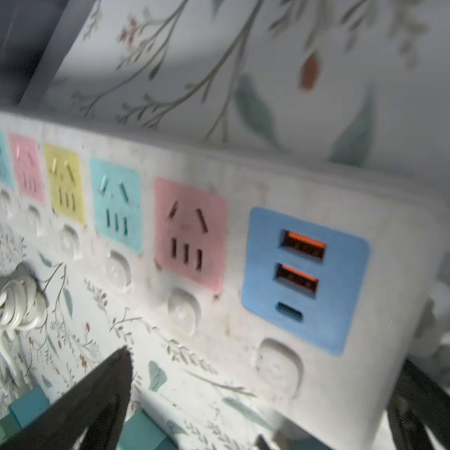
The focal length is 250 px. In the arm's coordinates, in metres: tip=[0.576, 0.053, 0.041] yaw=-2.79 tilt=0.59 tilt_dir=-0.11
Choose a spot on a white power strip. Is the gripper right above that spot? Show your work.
White power strip: at (273, 257)
Spot straight below the gripper: (253, 363)
Gap right in the picture ≈ 0.012 m
Gap up in the picture ≈ 0.045 m
Picture right, in the arm's axes = (cos(yaw), sin(yaw)) = (cos(-2.79), sin(-2.79)) = (-0.939, -0.344)
Picture up, in the arm's axes = (-sin(yaw), cos(yaw)) = (0.344, -0.939)
Move = gap right × picture right + gap up × picture up = 0.012 × (-0.939, -0.344) + 0.045 × (0.344, -0.939) = (0.004, -0.046) m
New position = tip + move = (0.576, 0.053) + (0.004, -0.046) = (0.580, 0.007) m
Distance to move = √(0.004² + (-0.046)²) = 0.046 m
Lined up (within 0.02 m)? 0.046 ≥ 0.02, so no
